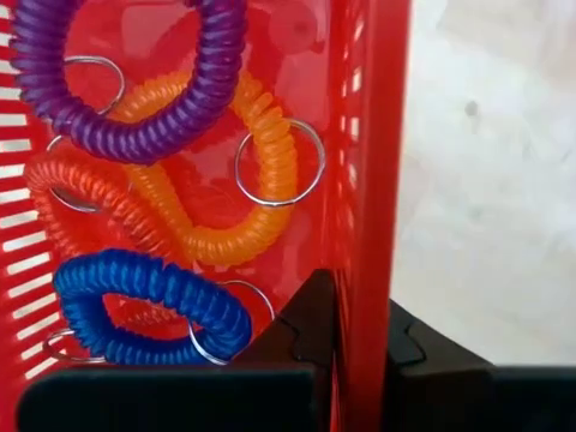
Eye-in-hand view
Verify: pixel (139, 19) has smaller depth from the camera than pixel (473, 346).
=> yes
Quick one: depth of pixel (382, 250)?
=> 61 millimeters
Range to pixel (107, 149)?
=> 154 millimeters
